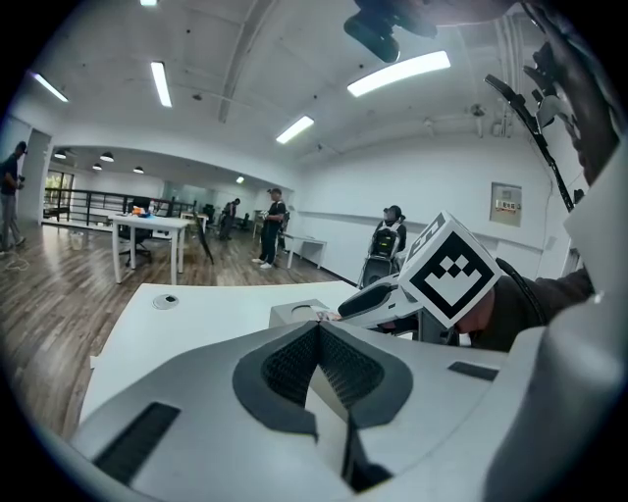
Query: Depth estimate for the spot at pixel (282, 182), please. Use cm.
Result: 418.9cm
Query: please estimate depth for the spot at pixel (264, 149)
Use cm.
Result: 357.4cm
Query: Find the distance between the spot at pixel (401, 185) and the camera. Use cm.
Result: 222.2cm
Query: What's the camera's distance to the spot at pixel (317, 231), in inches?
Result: 153.1in
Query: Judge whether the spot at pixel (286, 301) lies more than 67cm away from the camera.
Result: nope
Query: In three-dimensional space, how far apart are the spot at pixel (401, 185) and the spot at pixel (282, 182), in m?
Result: 3.294m
